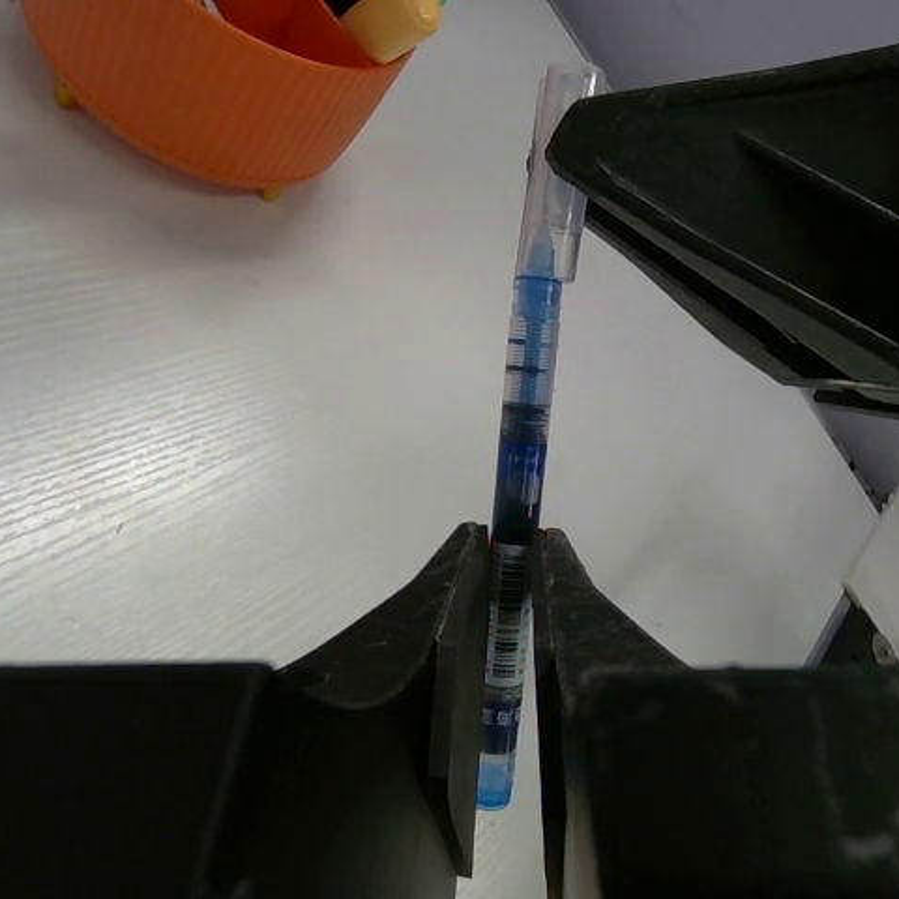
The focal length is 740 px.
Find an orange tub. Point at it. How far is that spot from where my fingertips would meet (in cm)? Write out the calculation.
Where the fingertips would meet: pixel (510, 540), depth ≈ 14.9 cm
Orange tub: pixel (253, 98), depth ≈ 28.4 cm
Ahead = object depth - fingertip depth = 28.4 - 14.9 = 13.5 cm
Right of the fingertips ≈ -10.6 cm
Down from the fingertips ≈ -15.8 cm
Straight-line distance = √(ahead² + right² + down²) = √(13.5² + (-10.6)² + (-15.8)²) = 23.3 cm
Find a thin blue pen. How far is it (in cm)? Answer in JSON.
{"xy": [553, 223], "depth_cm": 14.2}
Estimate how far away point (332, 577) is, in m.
0.300
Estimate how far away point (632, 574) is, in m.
0.415
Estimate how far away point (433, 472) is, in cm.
35.5
